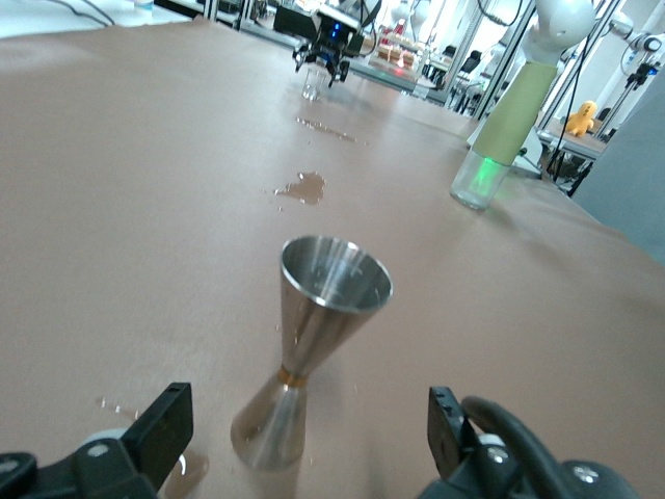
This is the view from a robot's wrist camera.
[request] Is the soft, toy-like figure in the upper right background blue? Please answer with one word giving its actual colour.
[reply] Orange
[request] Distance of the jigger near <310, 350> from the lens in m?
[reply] Roughly 0.170 m
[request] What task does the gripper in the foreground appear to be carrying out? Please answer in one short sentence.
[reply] The gripper appears to be picking up or setting down a metal jigger on the table.
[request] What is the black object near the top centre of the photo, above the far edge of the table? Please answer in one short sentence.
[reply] It is the gripper of another robot arm.
